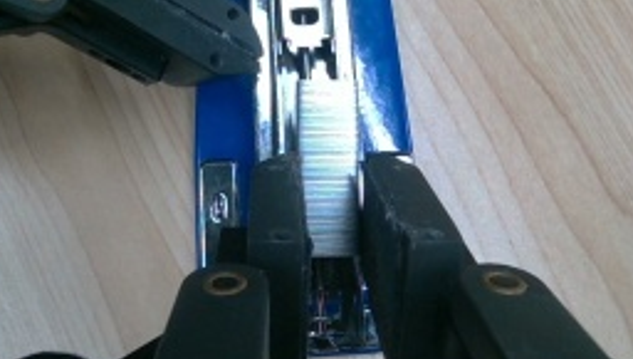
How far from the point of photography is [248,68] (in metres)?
0.121

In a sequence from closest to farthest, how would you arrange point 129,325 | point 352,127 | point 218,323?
point 218,323 < point 352,127 < point 129,325

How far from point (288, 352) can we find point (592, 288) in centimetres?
11.4

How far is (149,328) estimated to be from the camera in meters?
0.140

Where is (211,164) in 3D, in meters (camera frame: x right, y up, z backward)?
(-0.026, 0.004, -0.131)

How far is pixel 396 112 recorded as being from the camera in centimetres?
14.0

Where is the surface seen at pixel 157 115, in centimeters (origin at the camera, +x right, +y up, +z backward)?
(-4.4, 1.8, -14.7)

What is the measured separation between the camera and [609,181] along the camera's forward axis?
15.7 centimetres

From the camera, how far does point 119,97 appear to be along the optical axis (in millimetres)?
147

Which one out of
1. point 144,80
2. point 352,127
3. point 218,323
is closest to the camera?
point 218,323

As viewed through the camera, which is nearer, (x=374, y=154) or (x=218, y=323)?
(x=218, y=323)

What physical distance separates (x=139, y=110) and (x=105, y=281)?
47 mm

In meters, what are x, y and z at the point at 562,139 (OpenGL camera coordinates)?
(0.070, 0.011, -0.158)

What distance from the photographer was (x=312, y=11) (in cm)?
12.3

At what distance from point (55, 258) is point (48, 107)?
0.136 ft

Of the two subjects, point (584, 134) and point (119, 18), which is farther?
point (584, 134)

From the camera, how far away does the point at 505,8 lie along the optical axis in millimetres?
161

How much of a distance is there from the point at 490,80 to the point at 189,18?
90 millimetres

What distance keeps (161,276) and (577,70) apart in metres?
0.132

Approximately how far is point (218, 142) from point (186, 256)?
3.3 cm

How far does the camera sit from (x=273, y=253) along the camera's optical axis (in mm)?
69

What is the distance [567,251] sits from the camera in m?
0.153

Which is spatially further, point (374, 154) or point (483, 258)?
point (483, 258)
